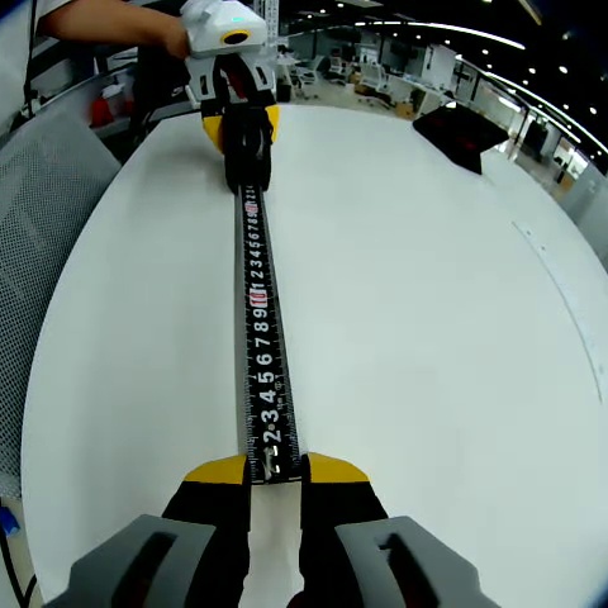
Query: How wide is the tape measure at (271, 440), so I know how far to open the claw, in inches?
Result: Around 0.9 inches.
